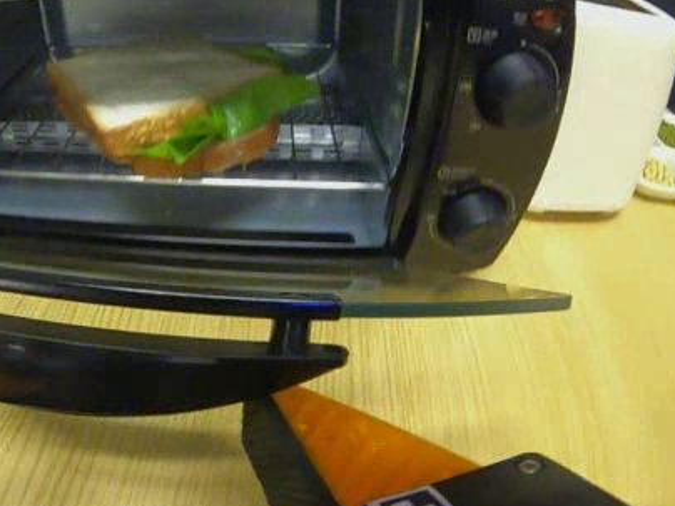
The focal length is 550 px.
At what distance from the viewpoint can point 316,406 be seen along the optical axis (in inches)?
5.53

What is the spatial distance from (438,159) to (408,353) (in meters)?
0.102

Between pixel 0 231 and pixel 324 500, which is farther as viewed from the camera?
pixel 0 231

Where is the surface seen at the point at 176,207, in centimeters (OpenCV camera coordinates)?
(-8.2, -2.6, 27.0)

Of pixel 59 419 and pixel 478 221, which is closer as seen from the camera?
pixel 59 419

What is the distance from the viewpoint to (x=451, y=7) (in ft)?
0.596

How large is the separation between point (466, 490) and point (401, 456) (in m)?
0.026

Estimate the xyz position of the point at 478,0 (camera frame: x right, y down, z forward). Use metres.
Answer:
(0.061, -0.097, 0.178)

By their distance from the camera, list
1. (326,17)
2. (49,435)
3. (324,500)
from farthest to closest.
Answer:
1. (326,17)
2. (49,435)
3. (324,500)

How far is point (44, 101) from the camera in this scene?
0.974 feet

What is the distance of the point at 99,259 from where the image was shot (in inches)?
10.00

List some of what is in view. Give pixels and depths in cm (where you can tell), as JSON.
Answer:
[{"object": "black toaster oven", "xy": [495, 45], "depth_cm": 19.2}, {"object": "white appliance", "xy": [605, 104]}]

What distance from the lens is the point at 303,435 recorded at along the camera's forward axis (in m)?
0.127

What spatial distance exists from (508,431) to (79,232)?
241mm

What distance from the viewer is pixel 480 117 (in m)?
0.213

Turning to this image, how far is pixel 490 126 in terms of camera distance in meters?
0.218

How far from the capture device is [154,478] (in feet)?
0.647

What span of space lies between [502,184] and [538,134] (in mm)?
31
